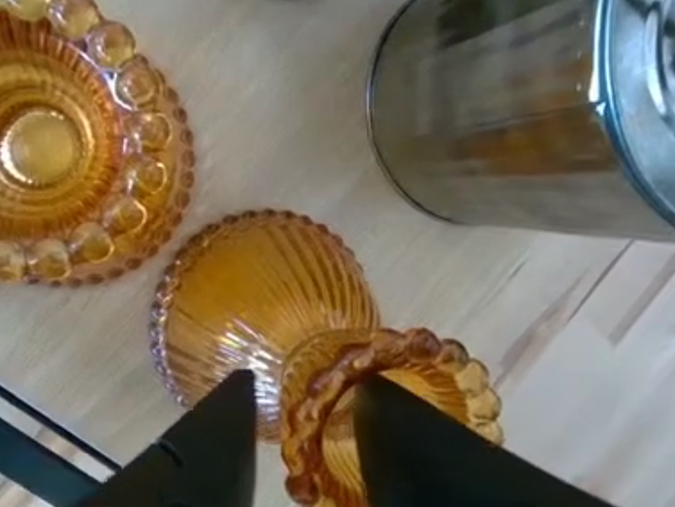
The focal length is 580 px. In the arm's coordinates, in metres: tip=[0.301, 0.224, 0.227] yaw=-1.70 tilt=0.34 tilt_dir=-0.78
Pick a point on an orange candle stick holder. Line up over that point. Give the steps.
Orange candle stick holder: pixel (269, 316)
Going straight down, the gripper lands at: (309, 395)
Error right in the picture ≈ -0.003 m
Error up in the picture ≈ 0.012 m
Picture right, in the arm's axes = (cos(yaw), sin(yaw)) = (cos(-1.70), sin(-1.70)) = (-0.129, -0.992)
Picture up, in the arm's axes = (-sin(yaw), cos(yaw)) = (0.992, -0.129)
Move = error right * picture right + error up * picture up = -0.003 * (-0.129, -0.992) + 0.012 * (0.992, -0.129) = (0.012, 0.001) m
Goal = tip + move = (0.301, 0.224) + (0.012, 0.001) = (0.313, 0.225) m
Distance to move = sqrt(0.012^2 + 0.001^2) = 0.012 m
Lined up before moving (within 0.02 m)? 0.012 < 0.02, so yes
